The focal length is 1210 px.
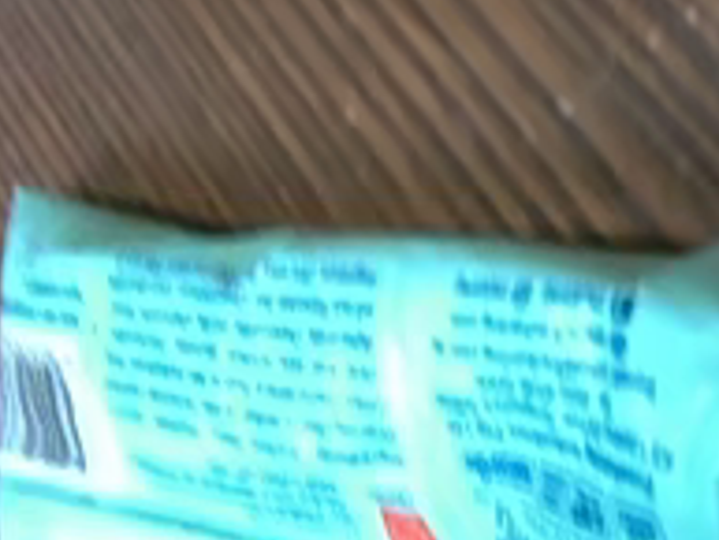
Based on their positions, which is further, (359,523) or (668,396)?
(359,523)

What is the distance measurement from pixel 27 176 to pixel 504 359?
0.11m

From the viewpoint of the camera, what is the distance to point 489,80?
118 millimetres

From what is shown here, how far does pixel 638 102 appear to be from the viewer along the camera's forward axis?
0.347 ft

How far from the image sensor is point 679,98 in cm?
10.3

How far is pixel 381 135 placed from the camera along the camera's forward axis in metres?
0.13

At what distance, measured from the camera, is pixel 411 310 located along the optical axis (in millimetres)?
96

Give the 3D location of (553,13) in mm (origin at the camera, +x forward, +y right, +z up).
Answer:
(112, 18, 24)

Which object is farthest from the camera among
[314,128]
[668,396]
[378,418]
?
[314,128]

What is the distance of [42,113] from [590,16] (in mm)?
90

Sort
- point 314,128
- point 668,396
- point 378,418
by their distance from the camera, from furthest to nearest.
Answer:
1. point 314,128
2. point 378,418
3. point 668,396

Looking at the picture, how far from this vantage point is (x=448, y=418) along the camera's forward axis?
0.307 ft

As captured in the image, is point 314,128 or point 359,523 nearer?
point 359,523

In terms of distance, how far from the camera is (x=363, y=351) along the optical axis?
10.0 cm

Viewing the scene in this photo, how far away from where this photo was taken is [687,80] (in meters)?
0.10

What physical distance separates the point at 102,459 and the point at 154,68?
0.05 m

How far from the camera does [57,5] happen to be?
0.17m

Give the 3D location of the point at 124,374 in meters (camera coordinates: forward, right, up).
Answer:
(0.126, -0.022, -0.011)

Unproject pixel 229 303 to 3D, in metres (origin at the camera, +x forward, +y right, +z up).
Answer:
(0.114, -0.011, -0.003)

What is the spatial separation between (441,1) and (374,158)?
0.02m

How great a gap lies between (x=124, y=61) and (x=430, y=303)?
0.258 ft

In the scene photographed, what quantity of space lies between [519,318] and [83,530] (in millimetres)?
67
